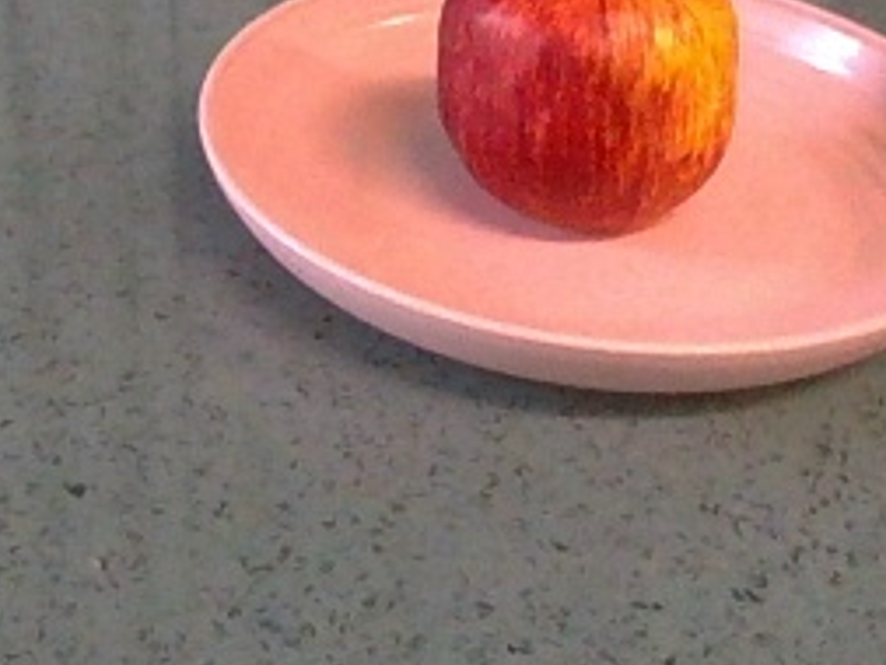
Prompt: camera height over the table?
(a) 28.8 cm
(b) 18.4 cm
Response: b

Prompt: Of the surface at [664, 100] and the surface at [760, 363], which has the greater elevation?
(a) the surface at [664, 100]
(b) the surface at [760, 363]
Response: a

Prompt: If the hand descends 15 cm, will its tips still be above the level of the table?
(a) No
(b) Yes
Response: a

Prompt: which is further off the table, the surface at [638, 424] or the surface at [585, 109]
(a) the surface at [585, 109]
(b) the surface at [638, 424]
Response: a

